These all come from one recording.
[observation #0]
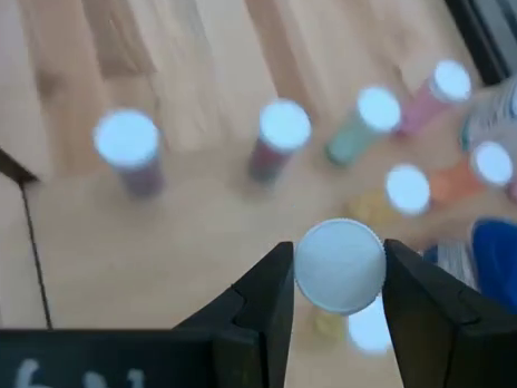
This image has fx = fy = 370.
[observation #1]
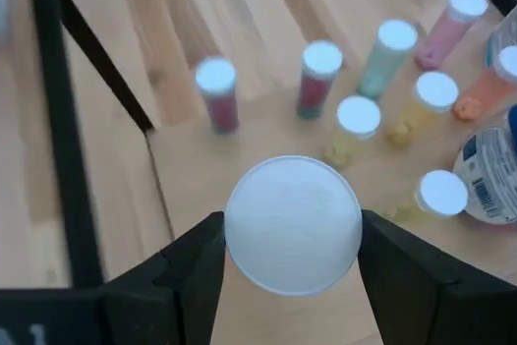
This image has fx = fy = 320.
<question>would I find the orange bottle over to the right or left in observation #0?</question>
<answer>right</answer>
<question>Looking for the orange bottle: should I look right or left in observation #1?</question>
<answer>right</answer>
